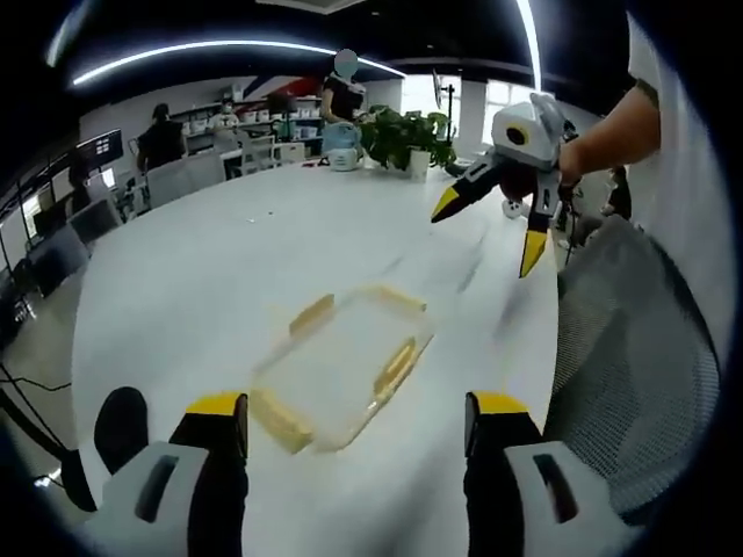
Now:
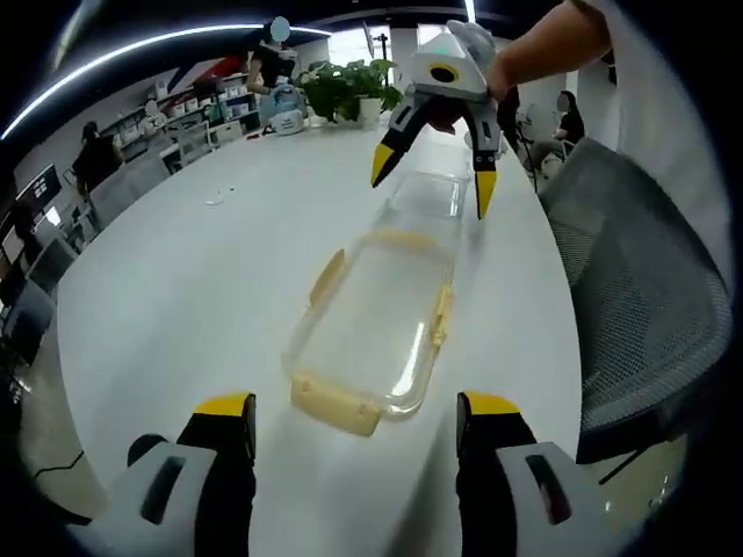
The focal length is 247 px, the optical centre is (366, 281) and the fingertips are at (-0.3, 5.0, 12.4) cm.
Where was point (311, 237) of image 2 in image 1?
[318, 276]
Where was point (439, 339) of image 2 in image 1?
[385, 394]
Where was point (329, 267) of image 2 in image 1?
[316, 305]
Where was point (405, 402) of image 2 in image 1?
[336, 438]
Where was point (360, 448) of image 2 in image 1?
[289, 462]
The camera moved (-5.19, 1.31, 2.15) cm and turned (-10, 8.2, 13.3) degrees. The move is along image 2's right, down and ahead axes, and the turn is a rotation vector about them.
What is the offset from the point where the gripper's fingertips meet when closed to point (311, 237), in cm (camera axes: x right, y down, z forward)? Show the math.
Same point in image 1: (318, 276)
Lens distortion: small
Corrected for the turn = (318, 276) rotated by (10, -8.2, -13.3) degrees = (274, 248)
Shift in x = 274 − 311 = -37 px
Pixels from centre = 274 − 366 = -92 px
Depth = (focal length × move right − pixels from centre × move ahead) / shift = (247 × (-5.19) − (-92) × 2.15) / (-37) = (-1281.93 − (-197.8)) / (-37) = -1084.13 / (-37) = 29.3 cm
Right of the camera ≈ -6.7 cm
Down from the camera ≈ -5.4 cm
Offset = (right, down, depth) − fingertips = (-6.7, -5.4, 29.3) − (-0.3, 5.0, 12.4) = (-6.4, -10.4, 16.9) cm
Would closing now pinch that exact spot? no
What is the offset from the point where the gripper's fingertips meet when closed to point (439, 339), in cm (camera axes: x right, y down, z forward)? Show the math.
Same point in image 1: (385, 394)
Lens distortion: small
Corrected for the turn = (385, 394) rotated by (10, -8.2, -13.3) degrees = (369, 342)
Shift in x = 369 − 439 = -70 px
Pixels from centre = 369 − 366 = 3 px
Depth = (focal length × move right − pixels from centre × move ahead) / shift = (247 × (-5.19) − 3 × 2.15) / (-70) = (-1281.93 − 6.45) / (-70) = -1288.38 / (-70) = 18.4 cm
Right of the camera ≈ 5.7 cm
Down from the camera ≈ 4.6 cm
Offset = (right, down, depth) − fingertips = (5.7, 4.6, 18.4) − (-0.3, 5.0, 12.4) = (6.0, -0.4, 6.0) cm
Would closing now pinch that exact spot? no
